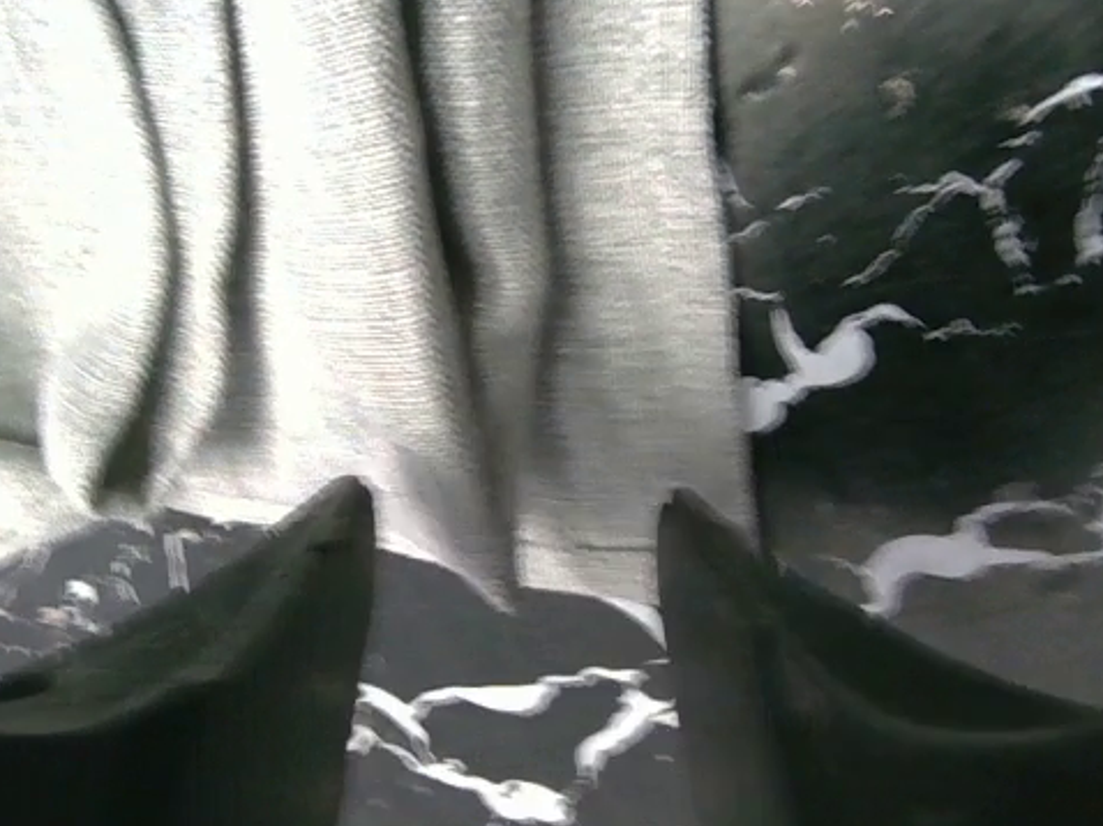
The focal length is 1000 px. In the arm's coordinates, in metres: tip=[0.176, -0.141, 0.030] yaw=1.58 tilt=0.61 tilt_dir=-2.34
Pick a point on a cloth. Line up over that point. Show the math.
Cloth: pixel (257, 74)
Spot straight below the gripper: (565, 443)
Gap right in the image ≈ -0.049 m
Gap up in the image ≈ 0.056 m
Image right, in the arm's axes = (cos(yaw), sin(yaw)) = (cos(1.58), sin(1.58)) = (-0.009, 1.000)
Image up, in the arm's axes = (-sin(yaw), cos(yaw)) = (-1.000, -0.009)
Move = gap right × image right + gap up × image up = -0.049 × (-0.009, 1.000) + 0.056 × (-1.000, -0.009) = (-0.056, -0.050) m
Target = tip + move = (0.176, -0.141) + (-0.056, -0.050) = (0.120, -0.191) m
Distance to move = √((-0.056)² + (-0.050)²) = 0.075 m
Lined up before the move (within 0.02 m)? 0.075 ≥ 0.02, so no
